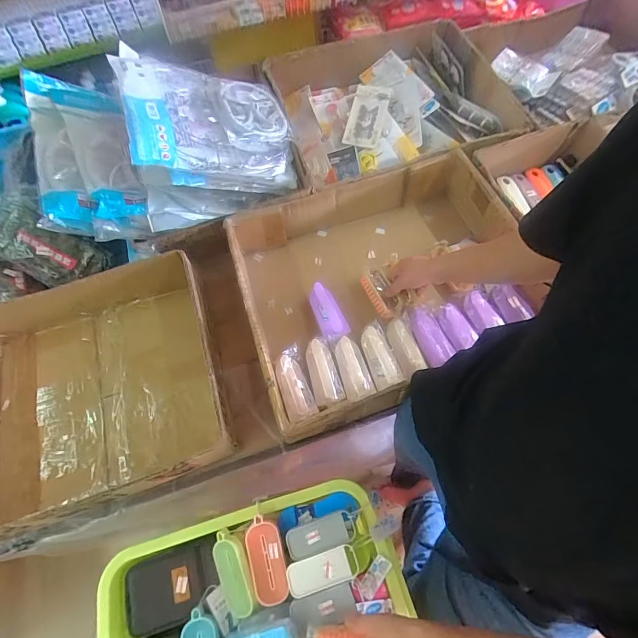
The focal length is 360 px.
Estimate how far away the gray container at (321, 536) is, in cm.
64.6
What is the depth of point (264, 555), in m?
0.619
